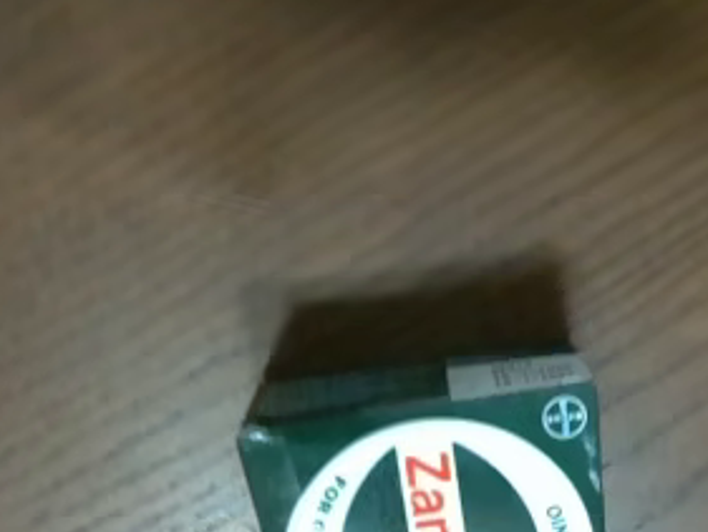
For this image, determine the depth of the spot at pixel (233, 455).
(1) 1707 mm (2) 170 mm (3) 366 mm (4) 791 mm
(2) 170 mm
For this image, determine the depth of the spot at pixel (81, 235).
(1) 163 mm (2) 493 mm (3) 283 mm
(1) 163 mm
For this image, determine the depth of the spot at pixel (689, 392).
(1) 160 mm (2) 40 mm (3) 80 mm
(1) 160 mm
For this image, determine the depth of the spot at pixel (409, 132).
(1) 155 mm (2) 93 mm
(1) 155 mm
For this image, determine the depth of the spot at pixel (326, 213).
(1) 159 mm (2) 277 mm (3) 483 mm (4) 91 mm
(1) 159 mm
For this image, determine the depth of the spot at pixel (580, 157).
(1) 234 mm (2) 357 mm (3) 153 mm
(3) 153 mm
